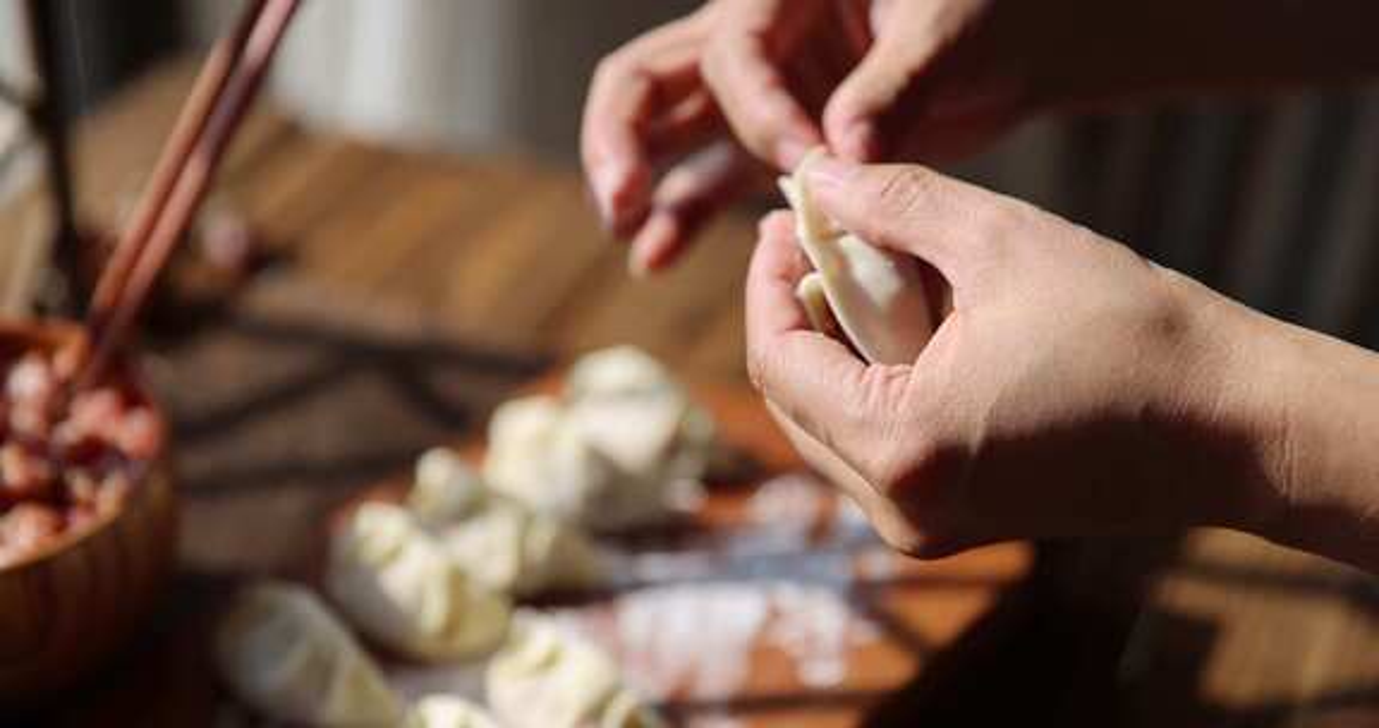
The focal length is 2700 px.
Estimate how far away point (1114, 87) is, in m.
0.766
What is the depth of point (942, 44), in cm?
68.4
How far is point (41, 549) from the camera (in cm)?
67.5
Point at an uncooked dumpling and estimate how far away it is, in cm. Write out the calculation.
Location: (863, 281)
Edge pixels: (786, 178), (918, 355)
Apparent size = √((918 - 786)² + (355 - 178)²) = 221 px
True size ≈ 5.0 cm
Depth = focal length × true size / apparent size = 2700 × 5.0 / 221 = 61.1 cm
